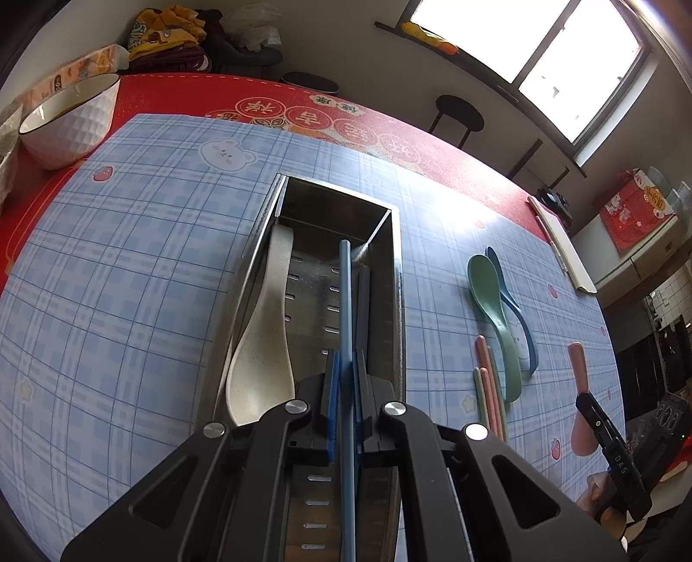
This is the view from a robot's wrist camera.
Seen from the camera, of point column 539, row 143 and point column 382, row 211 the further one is point column 539, row 143.
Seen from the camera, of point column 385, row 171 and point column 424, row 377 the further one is point column 385, row 171.
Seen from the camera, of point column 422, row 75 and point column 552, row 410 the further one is point column 422, row 75.
